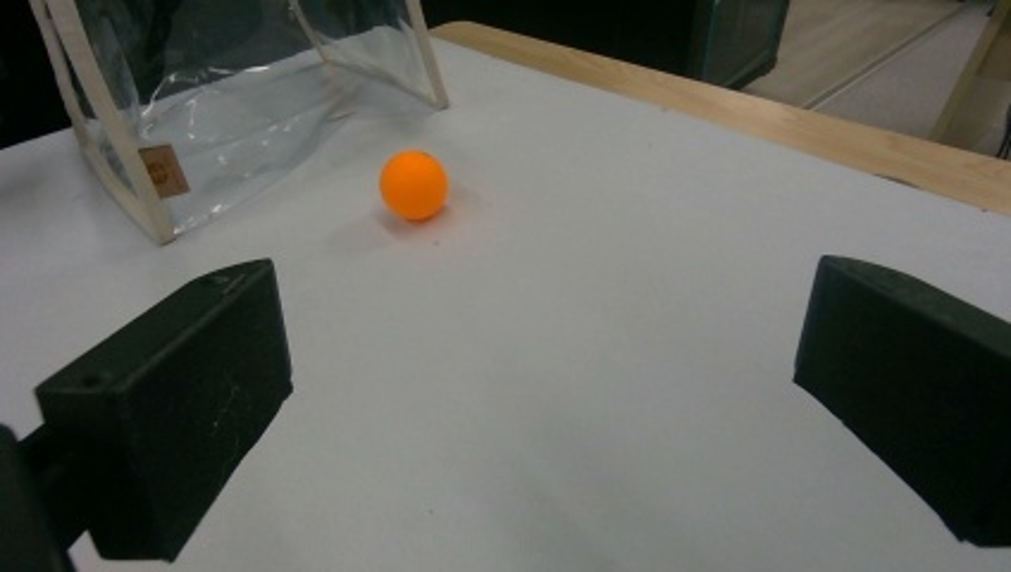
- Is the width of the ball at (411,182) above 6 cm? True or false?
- False.
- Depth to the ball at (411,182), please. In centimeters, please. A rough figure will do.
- 29 cm.
